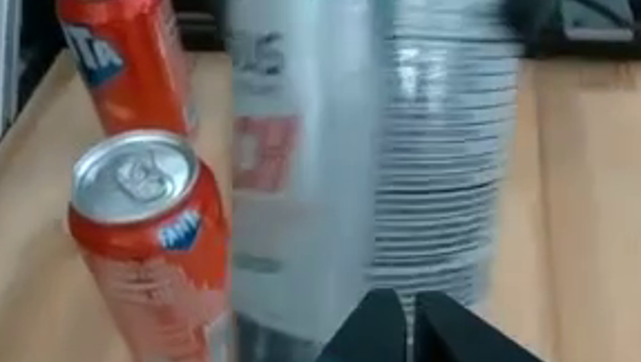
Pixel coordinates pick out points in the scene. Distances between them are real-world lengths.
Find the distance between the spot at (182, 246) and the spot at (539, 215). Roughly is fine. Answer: About 23 cm apart.
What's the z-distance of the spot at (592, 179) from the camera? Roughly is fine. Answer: Somewhere near 45 cm.
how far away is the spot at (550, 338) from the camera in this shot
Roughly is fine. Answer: I'd estimate 37 cm.
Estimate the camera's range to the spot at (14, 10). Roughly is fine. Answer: Roughly 56 cm.
